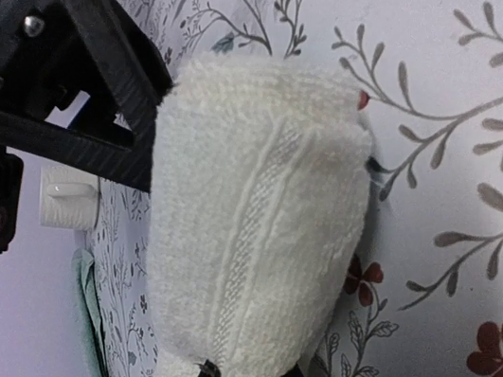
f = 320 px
> Suppose I mirror this picture across its horizontal axis. Would the sage-green towel at (83, 263) then appear on the left or right?
left
> Which image direction, left or right, takes a centred tool toward the sage-green towel at (83, 263)?
left
